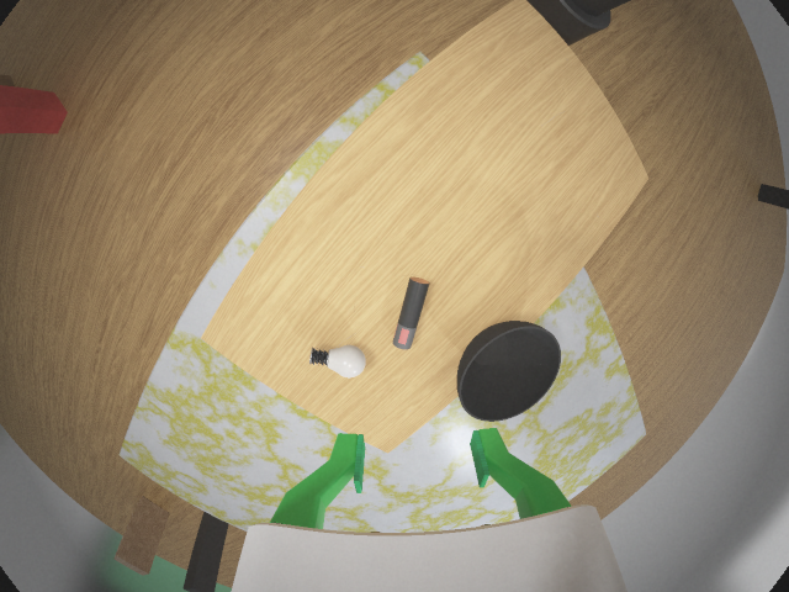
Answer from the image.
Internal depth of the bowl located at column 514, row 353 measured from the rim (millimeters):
55 mm
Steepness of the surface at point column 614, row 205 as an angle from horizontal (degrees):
0°
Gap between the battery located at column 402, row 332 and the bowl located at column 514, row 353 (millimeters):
47 mm
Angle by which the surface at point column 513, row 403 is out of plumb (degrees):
15°
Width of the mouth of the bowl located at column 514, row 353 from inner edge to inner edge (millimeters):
103 mm
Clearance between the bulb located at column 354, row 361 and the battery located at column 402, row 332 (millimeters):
28 mm
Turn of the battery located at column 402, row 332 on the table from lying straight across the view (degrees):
76°
